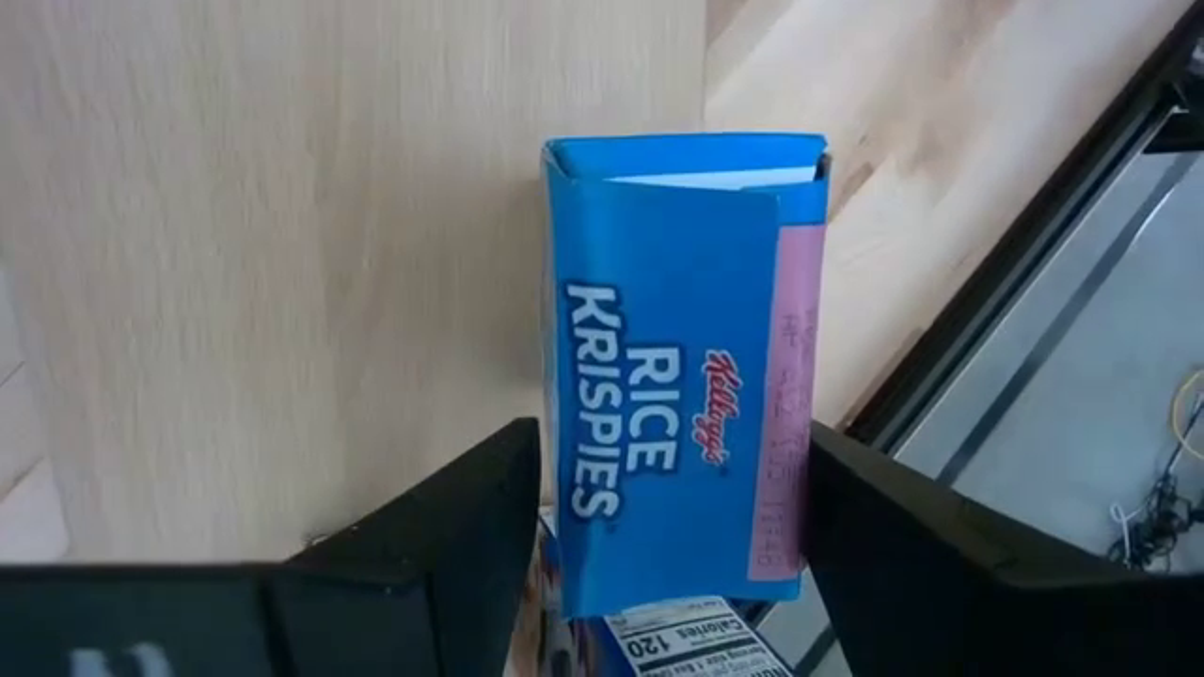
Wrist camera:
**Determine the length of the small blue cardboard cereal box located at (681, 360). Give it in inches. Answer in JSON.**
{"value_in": 2.7}

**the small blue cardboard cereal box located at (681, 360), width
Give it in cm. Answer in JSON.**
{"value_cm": 3.7}

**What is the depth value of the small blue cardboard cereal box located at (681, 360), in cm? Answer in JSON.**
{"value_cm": 8.3}

